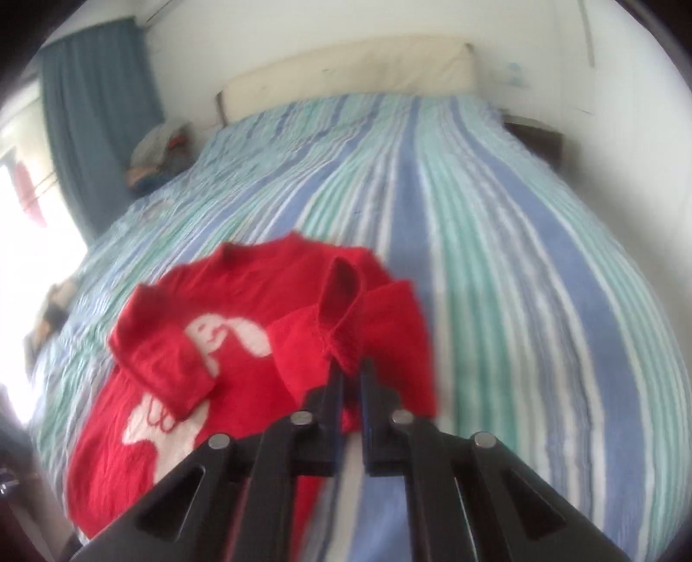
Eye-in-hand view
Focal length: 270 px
Which is at a greater distance from the camera, the point at (323, 481) or the point at (254, 110)? Answer in a sentence.

The point at (254, 110) is deeper.

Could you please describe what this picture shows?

The picture shows a black gripper in front of a bed with a striped cover, on which a red garment with a white design is lying, in a room with a curtain at the left.

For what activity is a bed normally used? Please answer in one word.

Sleeping

Is it the striped bedspread seen at (498, 242) or the point at (384, 286) that's closer to the camera? Tell me briefly.

Closer: the point at (384, 286)

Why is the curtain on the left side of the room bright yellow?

The curtain is not yellow; it is a blue-grey colour.

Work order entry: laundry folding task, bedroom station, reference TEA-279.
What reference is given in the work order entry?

The reference given is TEA-279.

Is it the case that the point at (149, 276) is closer to the camera than the point at (396, 247)? True or false?

False.

